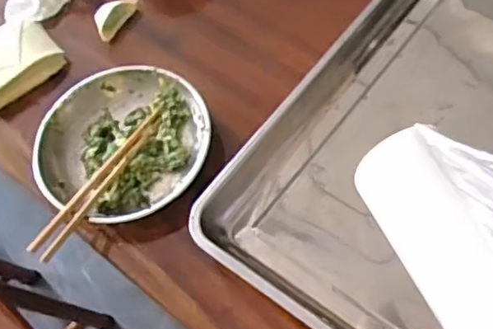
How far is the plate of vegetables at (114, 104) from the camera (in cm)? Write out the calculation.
Edge pixels: (33, 145), (210, 145)
True size ≈ 20.0 cm
Size in the image = 210 - 33 = 177 px
Focal length ≈ 560 px
Distance from the camera = focal length * true size / size in the image = 560 * 20.0 / 177 = 63.3 cm
